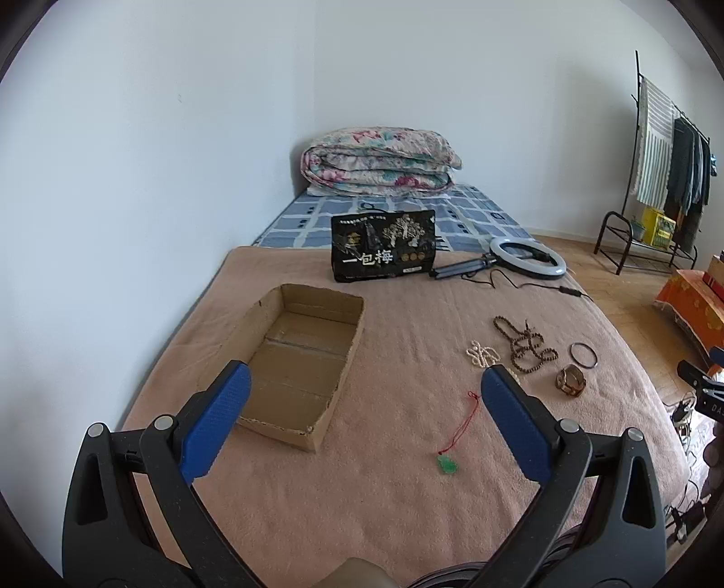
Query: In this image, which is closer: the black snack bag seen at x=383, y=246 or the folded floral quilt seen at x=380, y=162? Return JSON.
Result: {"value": "black snack bag"}
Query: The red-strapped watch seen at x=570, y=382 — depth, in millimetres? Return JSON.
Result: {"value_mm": 350}
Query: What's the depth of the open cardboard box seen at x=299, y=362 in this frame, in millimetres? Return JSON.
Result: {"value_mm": 414}
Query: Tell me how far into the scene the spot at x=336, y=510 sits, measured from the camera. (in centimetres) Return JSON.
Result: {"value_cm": 23.2}
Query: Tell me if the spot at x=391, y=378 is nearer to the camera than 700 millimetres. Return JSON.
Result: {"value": true}
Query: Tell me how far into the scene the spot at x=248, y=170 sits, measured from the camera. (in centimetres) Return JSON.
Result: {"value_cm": 76.2}
